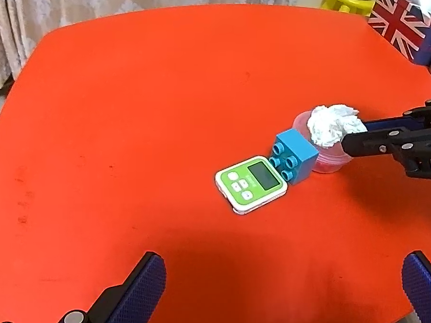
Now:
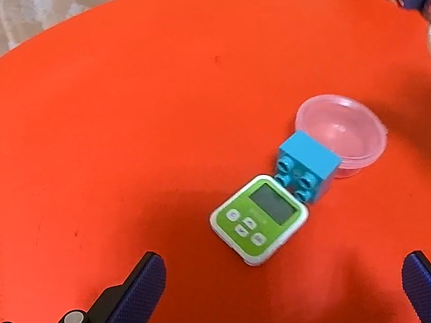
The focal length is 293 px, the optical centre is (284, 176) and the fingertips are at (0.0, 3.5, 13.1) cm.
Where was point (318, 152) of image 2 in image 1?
[302, 144]
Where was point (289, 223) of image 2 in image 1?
[272, 191]
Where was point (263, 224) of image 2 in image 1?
[253, 186]
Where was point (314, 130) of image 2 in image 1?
[304, 128]
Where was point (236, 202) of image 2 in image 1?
[237, 168]
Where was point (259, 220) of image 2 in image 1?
[250, 183]
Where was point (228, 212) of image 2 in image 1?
[229, 174]
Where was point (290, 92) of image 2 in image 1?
[297, 106]
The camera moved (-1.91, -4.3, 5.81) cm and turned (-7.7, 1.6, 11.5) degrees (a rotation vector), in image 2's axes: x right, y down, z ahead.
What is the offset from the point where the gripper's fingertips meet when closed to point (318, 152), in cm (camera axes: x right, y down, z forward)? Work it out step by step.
In image 1: (302, 144)
Lens distortion: small
Corrected for the turn = (302, 144) rotated by (7.7, -1.6, -11.5) degrees = (283, 101)
Parallax in y = 101 - 152 = -51 px
Pixels from centre = 101 - 176 = -75 px
Depth = (focal length * move down - pixels from centre * move ahead) / parallax = (293 * (-4.3) - (-75) * 5.81) / (-51) = (-1259.9 - (-435.75)) / (-51) = -824.15 / (-51) = 16.2 cm
Right of the camera = (x - centre x) * depth / focal length = (318 - 284) * 16.2 / 293 = 1.9 cm
Down from the camera = (y - centre y) * depth / focal length = (152 - 176) * 16.2 / 293 = -1.3 cm
From the fingertips = (right, down, depth) - fingertips = (1.9, -1.3, 16.2) - (0.0, 3.5, 13.1) = (1.9, -4.8, 3.1) cm
Would closing now pinch that exact spot? no
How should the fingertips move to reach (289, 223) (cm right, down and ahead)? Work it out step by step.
In image 1: (272, 191)
Lens distortion: small
Corrected for the turn = (272, 191) rotated by (7.7, -1.6, -11.5) degrees = (263, 155)
Parallax in y = 155 - 223 = -68 px
Pixels from centre = 155 - 176 = -21 px
Depth = (focal length * move down - pixels from centre * move ahead) / parallax = (293 * (-4.3) - (-21) * 5.81) / (-68) = (-1259.9 - (-122.01)) / (-68) = -1137.89 / (-68) = 16.7 cm
Right of the camera = (x - centre x) * depth / focal length = (289 - 284) * 16.7 / 293 = 0.3 cm
Down from the camera = (y - centre y) * depth / focal length = (223 - 176) * 16.7 / 293 = 2.7 cm
From the fingertips = (right, down, depth) - fingertips = (0.3, 2.7, 16.7) - (0.0, 3.5, 13.1) = (0.3, -0.8, 3.6) cm
Would closing now pinch that exact spot? no
